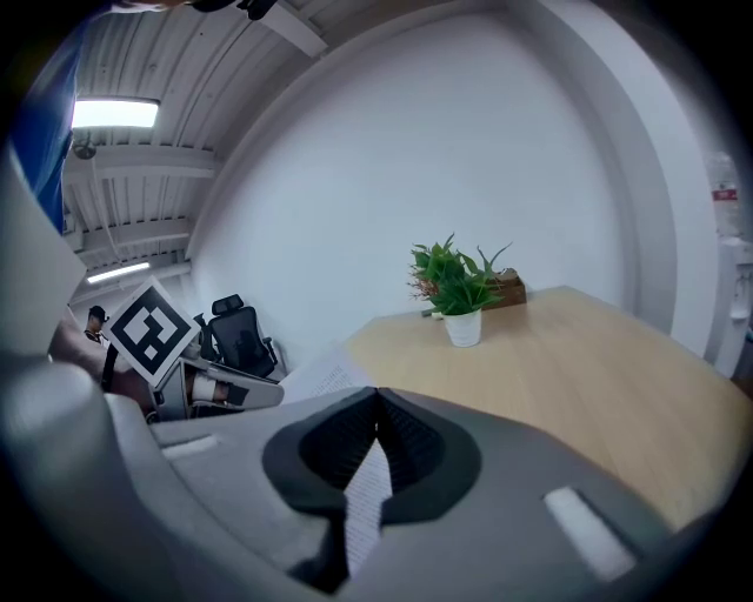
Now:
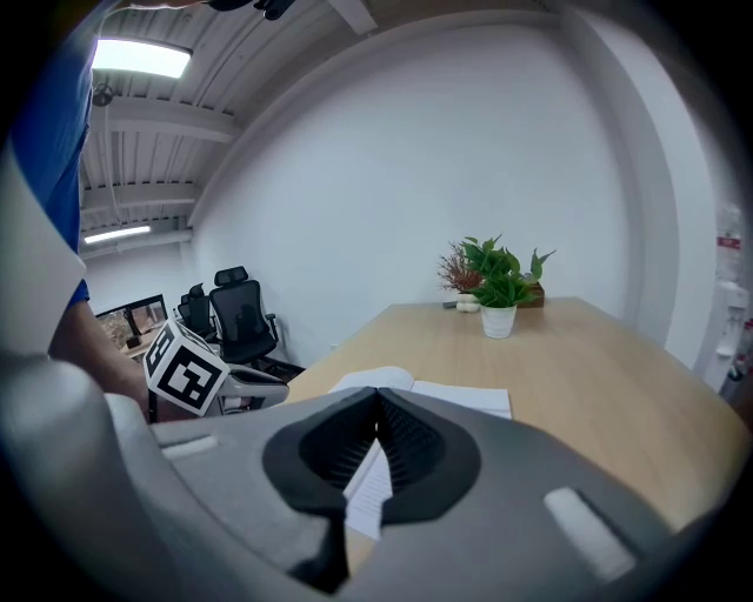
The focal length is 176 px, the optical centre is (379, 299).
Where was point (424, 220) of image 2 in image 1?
[393, 230]
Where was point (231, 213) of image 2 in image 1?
[223, 244]
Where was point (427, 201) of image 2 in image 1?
[394, 211]
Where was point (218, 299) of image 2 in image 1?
[217, 327]
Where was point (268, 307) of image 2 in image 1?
[266, 331]
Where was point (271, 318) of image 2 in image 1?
[267, 341]
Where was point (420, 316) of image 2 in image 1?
[396, 328]
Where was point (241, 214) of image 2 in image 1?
[232, 244]
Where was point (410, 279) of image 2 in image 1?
[388, 290]
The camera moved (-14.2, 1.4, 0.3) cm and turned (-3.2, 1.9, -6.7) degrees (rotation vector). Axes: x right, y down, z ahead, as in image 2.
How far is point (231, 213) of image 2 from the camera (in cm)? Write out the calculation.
In image 1: (223, 244)
Lens distortion: too large to triangulate
Depth by eye ≈ 160.3 cm
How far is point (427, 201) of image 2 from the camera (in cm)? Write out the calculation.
In image 1: (394, 211)
Lens distortion: too large to triangulate
Depth by eye ≈ 82.3 cm
